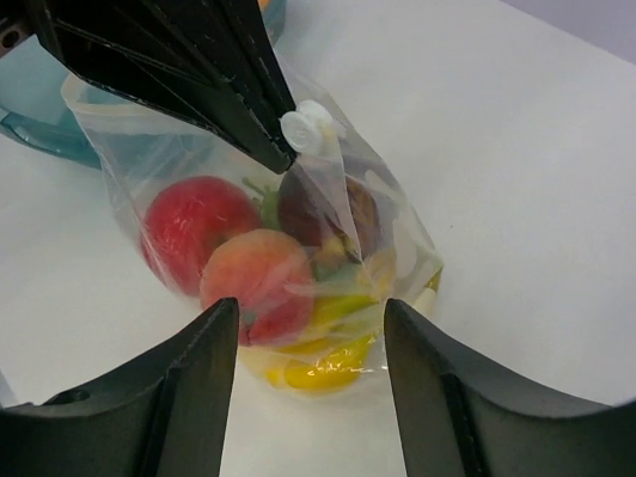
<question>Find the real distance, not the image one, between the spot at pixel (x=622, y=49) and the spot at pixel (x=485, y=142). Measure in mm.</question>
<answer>roughly 219 mm</answer>
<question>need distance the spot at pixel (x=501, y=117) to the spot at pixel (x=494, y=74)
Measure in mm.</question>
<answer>roughly 70 mm</answer>
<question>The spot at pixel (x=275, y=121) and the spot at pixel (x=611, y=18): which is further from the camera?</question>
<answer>the spot at pixel (x=611, y=18)</answer>
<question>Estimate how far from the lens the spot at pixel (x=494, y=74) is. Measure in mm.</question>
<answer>roughly 546 mm</answer>
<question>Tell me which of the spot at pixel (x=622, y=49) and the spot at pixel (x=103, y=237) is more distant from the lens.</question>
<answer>the spot at pixel (x=622, y=49)</answer>
